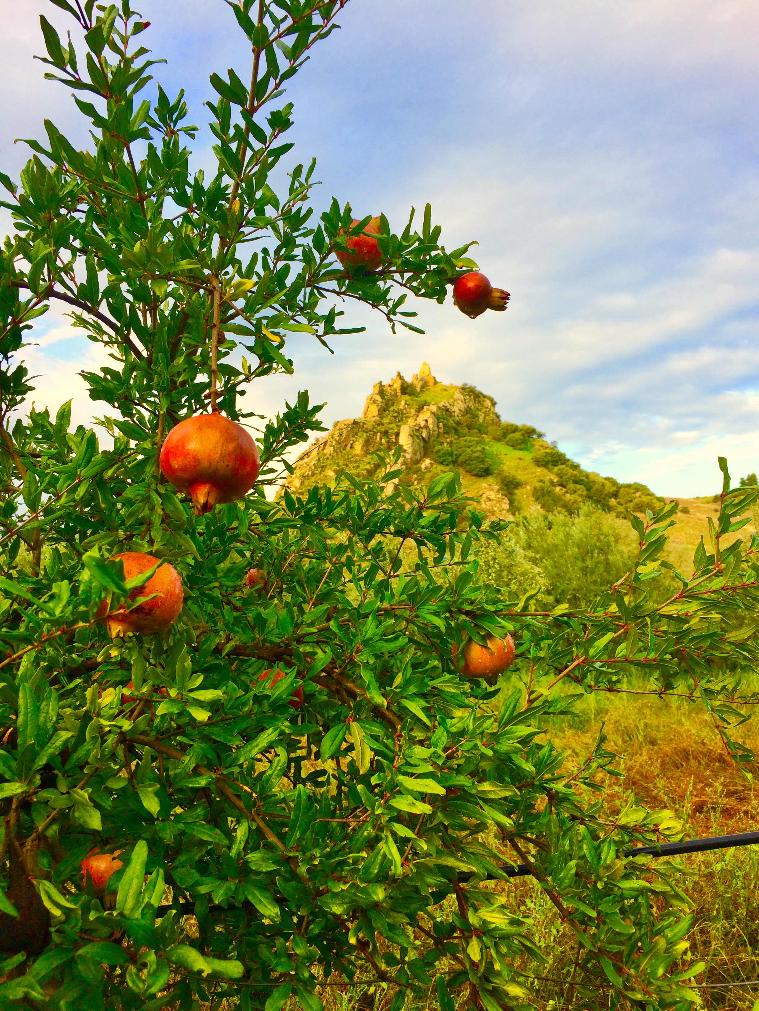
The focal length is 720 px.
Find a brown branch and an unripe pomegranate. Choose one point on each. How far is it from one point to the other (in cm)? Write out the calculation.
Brown branch: pixel (219, 785), depth ~ 64.8 cm
Unripe pomegranate: pixel (210, 460), depth ~ 62.0 cm
Offset in the image plane ~ 28.9 cm
Depth offset = 64.8 - 62.0 = 2.8 cm
Straight-line distance = sqrt(offset in the image plane**2 + depth offset**2) = sqrt(28.9**2 + 2.8**2) = 29.0 cm
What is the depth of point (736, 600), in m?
0.701
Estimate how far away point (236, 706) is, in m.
0.647
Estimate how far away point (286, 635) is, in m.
0.693
